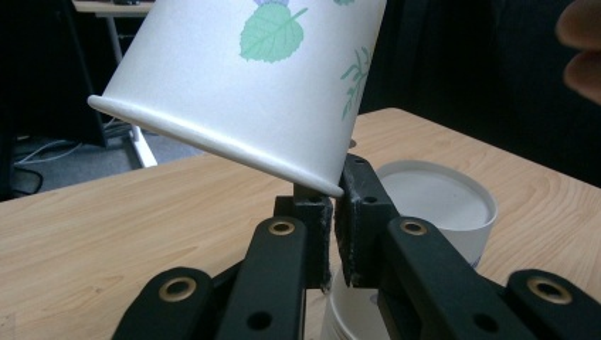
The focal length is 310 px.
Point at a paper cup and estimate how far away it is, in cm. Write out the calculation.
Location: (434, 194)
Opposite edges: (391, 163), (487, 233)
Span in the image = √((487 - 391)² + (233 - 163)²) = 119 px
Actual span ≈ 4.9 cm
Distance = focal length × actual span / span in the image = 310 × 4.9 / 119 = 12.8 cm
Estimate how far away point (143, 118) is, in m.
0.069
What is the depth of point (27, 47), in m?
1.306
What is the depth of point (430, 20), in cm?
130.2
